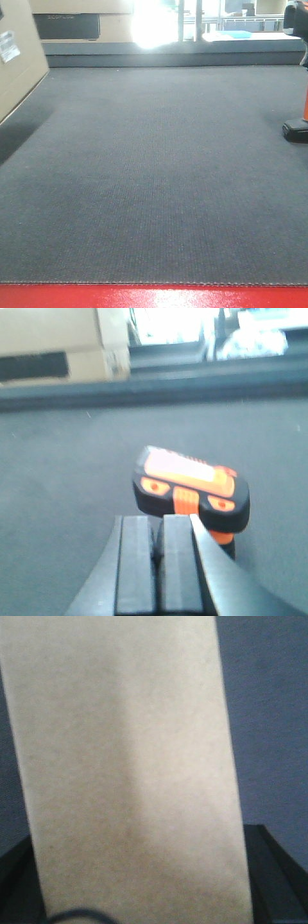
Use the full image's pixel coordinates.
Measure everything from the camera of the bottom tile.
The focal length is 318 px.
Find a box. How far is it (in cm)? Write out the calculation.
Pixel: (129, 776)
Edge pixels: (22, 783), (232, 755)
Apparent span = √((232 − 22)² + (783 − 755)²) = 212 px
Physical span ≈ 5.3 cm
Distance from the camera = focal length × physical span ÷ apparent span = 318 × 5.3 ÷ 212 = 7.9 cm
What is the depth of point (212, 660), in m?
0.081
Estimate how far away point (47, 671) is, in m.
0.078
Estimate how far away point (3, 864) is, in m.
0.084
